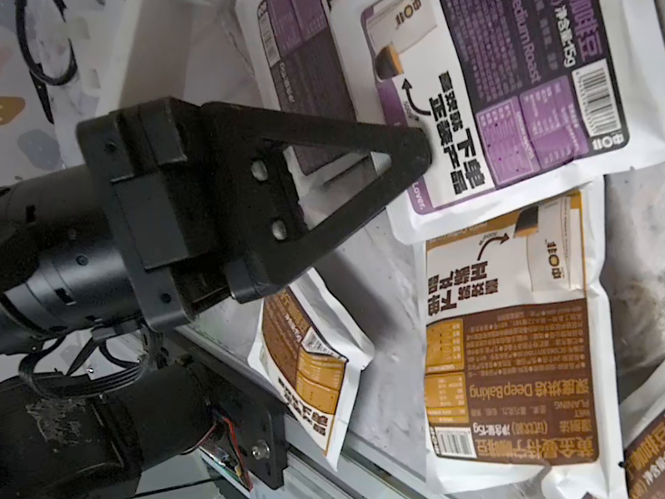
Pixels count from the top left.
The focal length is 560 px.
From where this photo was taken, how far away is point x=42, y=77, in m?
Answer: I'd estimate 0.654 meters.
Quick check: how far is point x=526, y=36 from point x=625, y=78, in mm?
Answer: Looks like 38 millimeters.
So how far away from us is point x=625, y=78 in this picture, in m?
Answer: About 0.169 meters.
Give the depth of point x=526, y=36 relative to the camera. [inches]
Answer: About 7.4 inches.
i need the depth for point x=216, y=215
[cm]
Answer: Approximately 21.8 centimeters.
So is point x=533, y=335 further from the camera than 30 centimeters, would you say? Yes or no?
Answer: No
